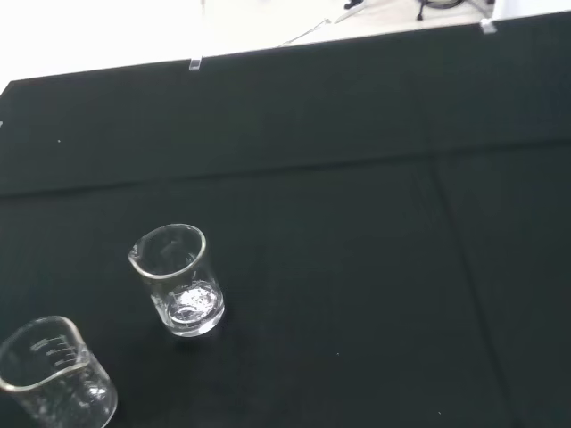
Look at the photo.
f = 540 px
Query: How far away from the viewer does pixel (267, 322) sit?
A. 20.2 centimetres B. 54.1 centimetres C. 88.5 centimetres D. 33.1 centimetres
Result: B. 54.1 centimetres
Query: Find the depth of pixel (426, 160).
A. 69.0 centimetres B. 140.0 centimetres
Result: A. 69.0 centimetres
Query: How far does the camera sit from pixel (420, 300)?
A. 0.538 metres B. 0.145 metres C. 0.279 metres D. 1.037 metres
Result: A. 0.538 metres
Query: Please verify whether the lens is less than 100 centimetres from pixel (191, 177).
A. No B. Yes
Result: B. Yes
